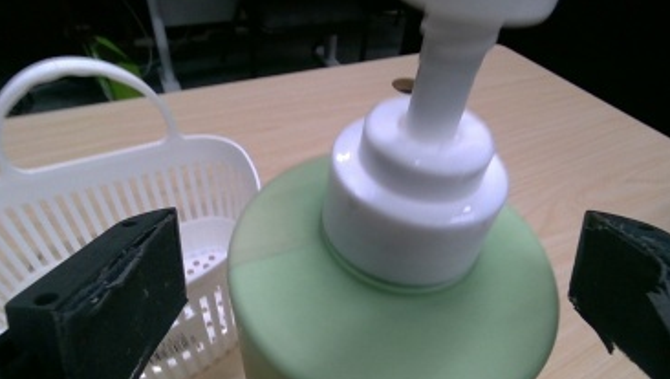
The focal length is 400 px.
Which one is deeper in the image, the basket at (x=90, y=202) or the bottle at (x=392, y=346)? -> The basket.
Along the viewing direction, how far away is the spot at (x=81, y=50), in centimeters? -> ~134.5 cm.
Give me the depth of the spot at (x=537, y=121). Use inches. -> ~20.0 in.
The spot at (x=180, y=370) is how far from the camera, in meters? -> ~0.225 m.
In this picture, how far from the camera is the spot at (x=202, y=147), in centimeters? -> ~25.7 cm.
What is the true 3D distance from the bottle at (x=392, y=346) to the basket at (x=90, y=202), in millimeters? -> ~232 mm.
